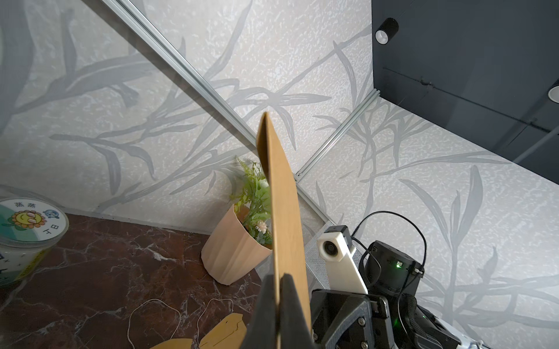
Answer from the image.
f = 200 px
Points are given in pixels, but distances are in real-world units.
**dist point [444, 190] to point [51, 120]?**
Approximately 110.2 cm.

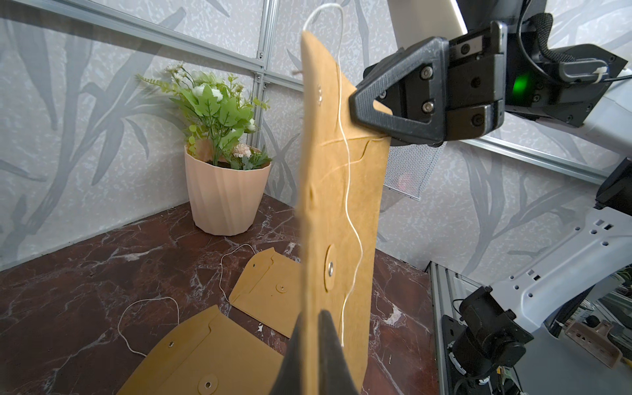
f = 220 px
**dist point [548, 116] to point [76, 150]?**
Approximately 71.1 cm.

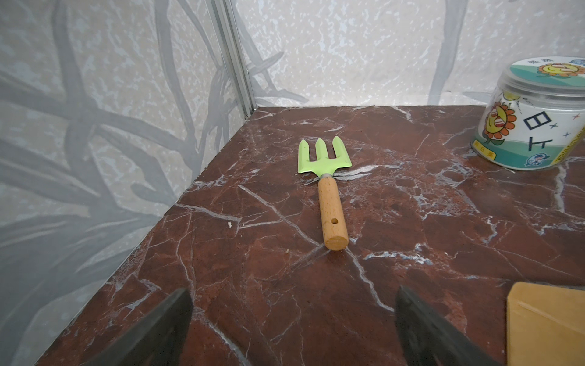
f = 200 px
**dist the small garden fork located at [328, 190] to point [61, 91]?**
Approximately 29.8 cm.

